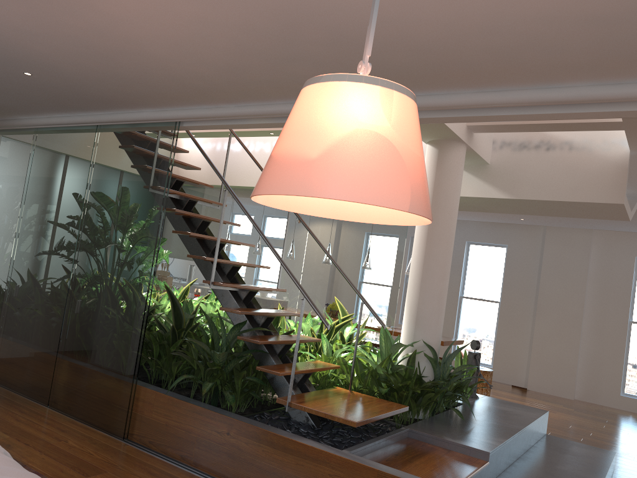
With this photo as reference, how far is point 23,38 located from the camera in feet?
9.56

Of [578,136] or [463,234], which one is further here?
[463,234]

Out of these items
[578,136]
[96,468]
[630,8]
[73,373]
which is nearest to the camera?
[630,8]

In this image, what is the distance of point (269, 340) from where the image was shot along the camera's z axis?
3.73 metres

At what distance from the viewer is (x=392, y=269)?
5.63 metres

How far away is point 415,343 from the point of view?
14.4 feet

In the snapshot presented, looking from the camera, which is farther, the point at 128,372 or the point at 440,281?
the point at 440,281

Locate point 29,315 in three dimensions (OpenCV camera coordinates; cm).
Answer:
(-243, 64, 464)

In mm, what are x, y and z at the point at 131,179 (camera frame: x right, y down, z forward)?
(-1412, -449, 4166)

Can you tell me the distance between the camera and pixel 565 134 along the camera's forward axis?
4.77 meters

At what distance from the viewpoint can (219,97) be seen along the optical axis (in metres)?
3.45

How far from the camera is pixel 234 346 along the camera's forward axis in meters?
4.29

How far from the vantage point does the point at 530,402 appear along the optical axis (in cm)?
781

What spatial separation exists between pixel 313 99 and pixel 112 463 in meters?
3.20

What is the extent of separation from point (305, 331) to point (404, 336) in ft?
3.62

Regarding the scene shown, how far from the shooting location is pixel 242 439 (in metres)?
3.38

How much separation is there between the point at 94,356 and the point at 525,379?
23.8 ft

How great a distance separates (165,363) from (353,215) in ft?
10.5

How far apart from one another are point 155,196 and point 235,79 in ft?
4.30

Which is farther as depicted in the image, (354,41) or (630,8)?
(354,41)

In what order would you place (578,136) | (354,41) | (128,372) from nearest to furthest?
1. (354,41)
2. (128,372)
3. (578,136)

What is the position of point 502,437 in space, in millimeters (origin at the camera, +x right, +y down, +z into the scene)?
(1344, 1444, 4019)

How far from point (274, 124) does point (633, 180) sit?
384 centimetres
